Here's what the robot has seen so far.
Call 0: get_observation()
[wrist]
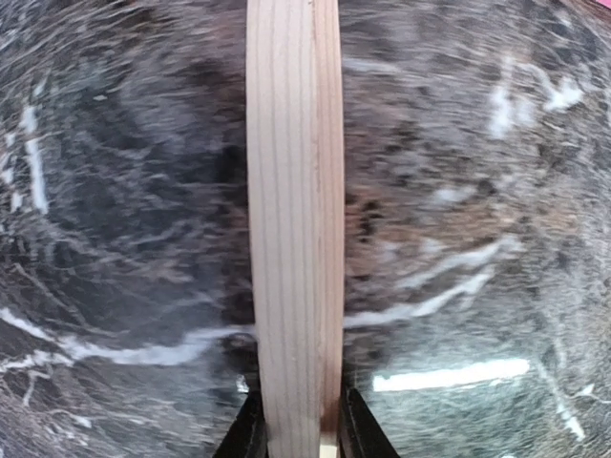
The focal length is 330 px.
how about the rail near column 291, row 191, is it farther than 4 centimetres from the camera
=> Yes.
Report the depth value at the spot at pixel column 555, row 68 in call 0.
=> 7.3 centimetres.
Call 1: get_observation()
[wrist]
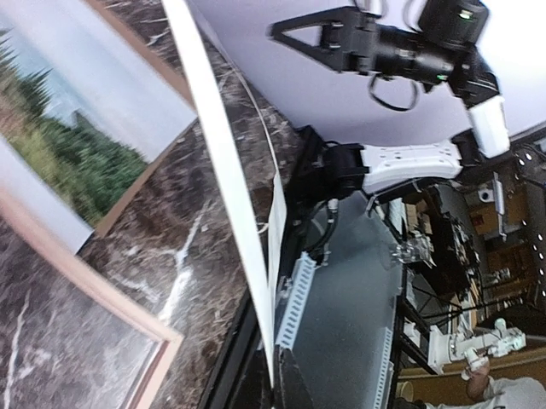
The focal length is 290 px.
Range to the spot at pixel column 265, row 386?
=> 6.9 centimetres.
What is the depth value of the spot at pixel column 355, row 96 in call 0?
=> 7.9 centimetres.
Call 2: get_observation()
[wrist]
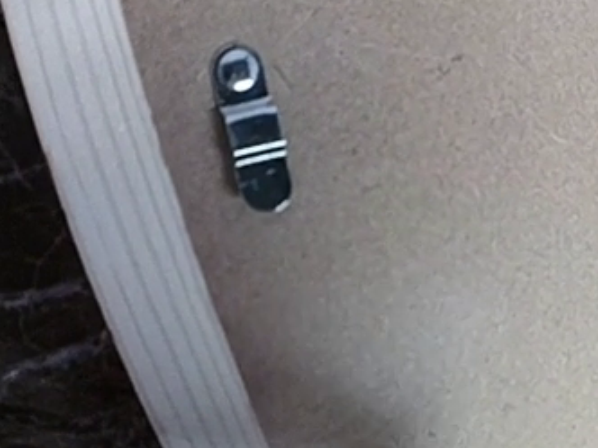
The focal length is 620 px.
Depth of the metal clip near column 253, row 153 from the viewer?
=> 8.9 centimetres.
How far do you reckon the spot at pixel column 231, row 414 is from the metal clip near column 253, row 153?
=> 3.9 centimetres.
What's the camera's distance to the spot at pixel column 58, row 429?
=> 9.4 centimetres.
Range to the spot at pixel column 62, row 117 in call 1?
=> 29.8 centimetres.
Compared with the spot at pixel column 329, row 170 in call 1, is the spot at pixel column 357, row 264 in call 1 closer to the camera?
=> No.
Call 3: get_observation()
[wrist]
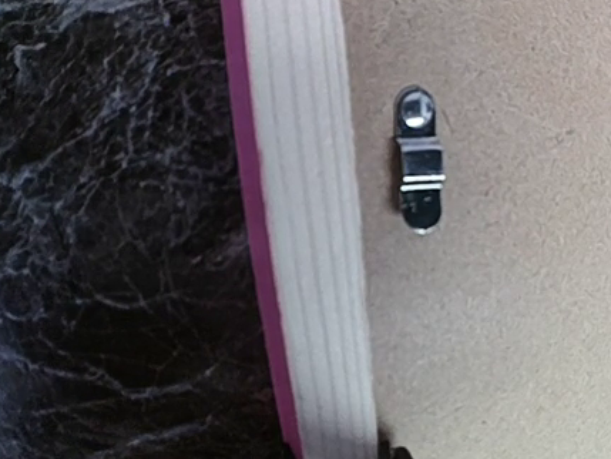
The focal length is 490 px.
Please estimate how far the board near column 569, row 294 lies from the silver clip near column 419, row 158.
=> 5.5 centimetres.
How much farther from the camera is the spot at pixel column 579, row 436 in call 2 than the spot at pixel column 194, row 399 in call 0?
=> 3.3 centimetres.
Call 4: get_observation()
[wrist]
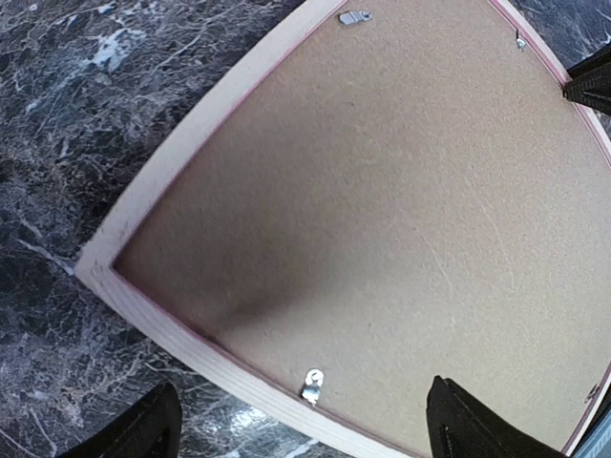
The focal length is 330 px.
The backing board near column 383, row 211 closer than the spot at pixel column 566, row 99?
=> Yes.
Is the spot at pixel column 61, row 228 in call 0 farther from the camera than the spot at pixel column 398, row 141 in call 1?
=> No.
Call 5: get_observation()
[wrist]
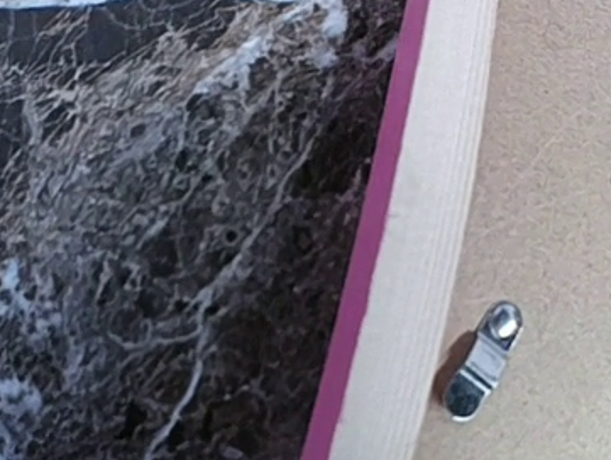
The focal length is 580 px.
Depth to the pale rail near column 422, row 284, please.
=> 9.6 centimetres.
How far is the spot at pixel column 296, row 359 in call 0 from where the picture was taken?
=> 7.1 centimetres.
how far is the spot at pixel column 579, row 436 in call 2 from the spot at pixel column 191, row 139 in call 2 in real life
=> 11.1 centimetres.
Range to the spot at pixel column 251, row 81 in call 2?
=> 8.9 centimetres.
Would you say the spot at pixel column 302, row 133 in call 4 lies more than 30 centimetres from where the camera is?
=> No.
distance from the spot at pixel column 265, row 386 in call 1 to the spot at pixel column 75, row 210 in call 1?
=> 30.8 centimetres.
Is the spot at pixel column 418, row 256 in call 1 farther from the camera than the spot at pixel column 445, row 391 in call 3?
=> Yes.
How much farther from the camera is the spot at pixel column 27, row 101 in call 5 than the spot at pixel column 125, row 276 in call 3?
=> 2.3 centimetres.
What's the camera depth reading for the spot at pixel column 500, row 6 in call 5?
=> 11.2 centimetres.
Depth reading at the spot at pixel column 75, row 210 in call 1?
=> 28.5 centimetres.
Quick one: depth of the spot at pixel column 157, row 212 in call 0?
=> 8.6 centimetres.
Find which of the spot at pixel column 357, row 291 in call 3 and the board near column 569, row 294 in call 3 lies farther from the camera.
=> The board near column 569, row 294 in call 3.
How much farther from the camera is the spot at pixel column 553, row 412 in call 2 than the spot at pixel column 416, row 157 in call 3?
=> 3.8 centimetres.
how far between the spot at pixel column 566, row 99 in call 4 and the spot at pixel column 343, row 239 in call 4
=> 24.4 centimetres.
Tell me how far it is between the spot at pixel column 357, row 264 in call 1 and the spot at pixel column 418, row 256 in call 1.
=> 30.4 centimetres.
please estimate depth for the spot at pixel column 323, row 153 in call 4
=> 16.0 centimetres.
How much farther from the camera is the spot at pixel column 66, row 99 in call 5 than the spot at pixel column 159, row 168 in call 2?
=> 2.4 centimetres.
